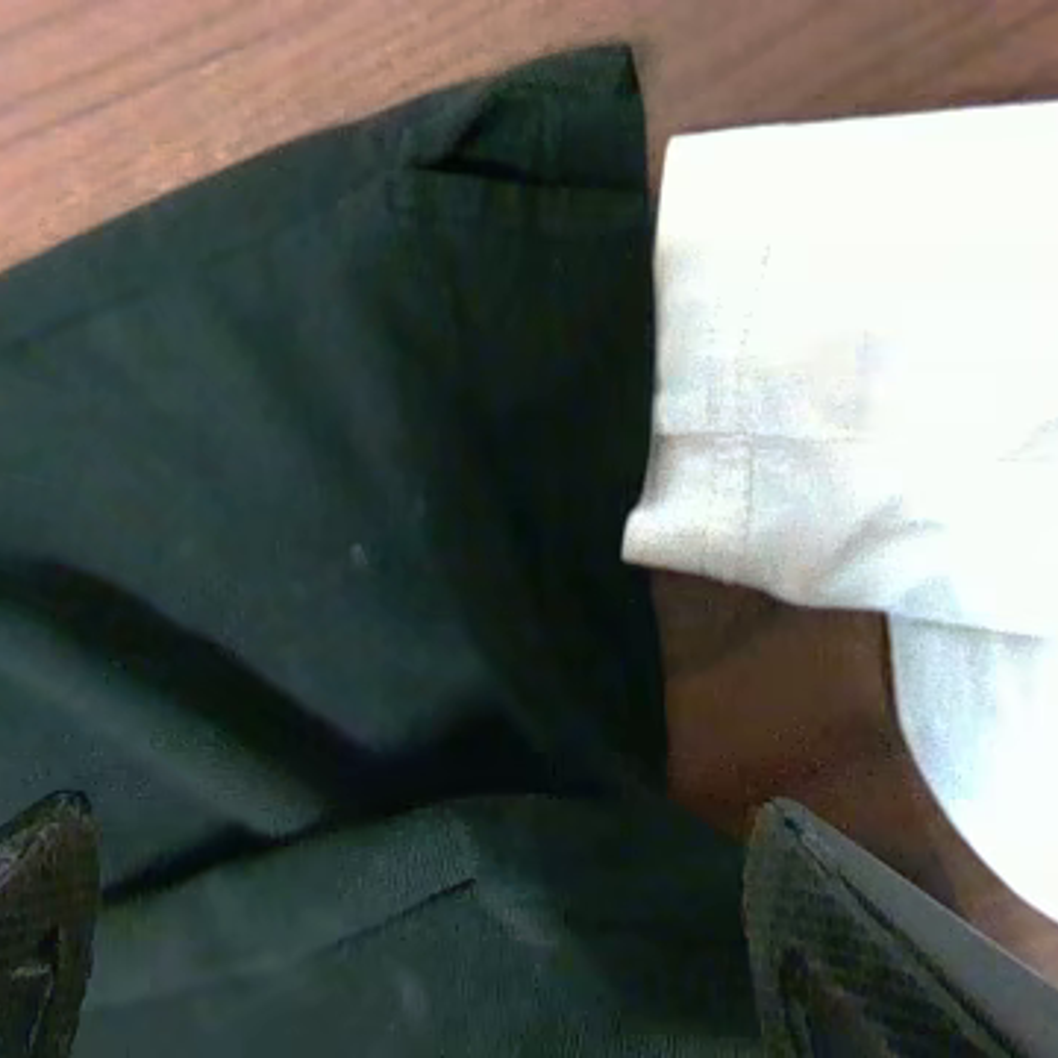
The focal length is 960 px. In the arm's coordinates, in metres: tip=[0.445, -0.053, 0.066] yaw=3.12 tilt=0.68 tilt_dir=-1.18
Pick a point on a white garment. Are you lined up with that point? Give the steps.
White garment: pixel (1015, 395)
Going straight down, the gripper lands at: (551, 806)
Gap right in the picture: about 0.073 m
Gap up in the picture: about 0.064 m
Picture right, in the arm's axes = (cos(yaw), sin(yaw)) = (cos(3.12), sin(3.12)) = (-1.000, 0.022)
Picture up, in the arm's axes = (-sin(yaw), cos(yaw)) = (-0.022, -1.000)
Move = gap right * picture right + gap up * picture up = 0.073 * (-1.000, 0.022) + 0.064 * (-0.022, -1.000) = (-0.074, -0.062) m
Goal = tip + move = (0.445, -0.053) + (-0.074, -0.062) = (0.371, -0.115) m
Distance to move = sqrt((-0.074)^2 + (-0.062)^2) = 0.097 m
Lined up (within 0.02 m)? 0.097 >= 0.02, so no
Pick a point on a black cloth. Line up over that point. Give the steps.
Black cloth: pixel (142, 533)
Going straight down, the gripper lands at: (551, 806)
Gap right in the picture: about -0.084 m
Gap up in the picture: about 0.051 m
Picture right, in the arm's axes = (cos(yaw), sin(yaw)) = (cos(3.12), sin(3.12)) = (-1.000, 0.022)
Picture up, in the arm's axes = (-sin(yaw), cos(yaw)) = (-0.022, -1.000)
Move = gap right * picture right + gap up * picture up = -0.084 * (-1.000, 0.022) + 0.051 * (-0.022, -1.000) = (0.083, -0.053) m
Goal = tip + move = (0.445, -0.053) + (0.083, -0.053) = (0.528, -0.106) m
Distance to move = sqrt(0.083^2 + (-0.053)^2) = 0.098 m
Lined up to begin with (within 0.02 m)? 0.098 >= 0.02, so no
